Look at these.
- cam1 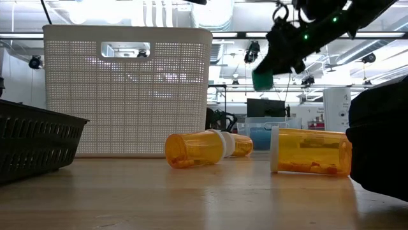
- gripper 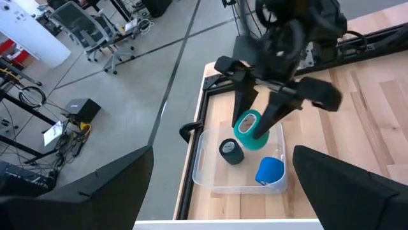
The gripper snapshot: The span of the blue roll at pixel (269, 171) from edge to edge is 0.049 m.
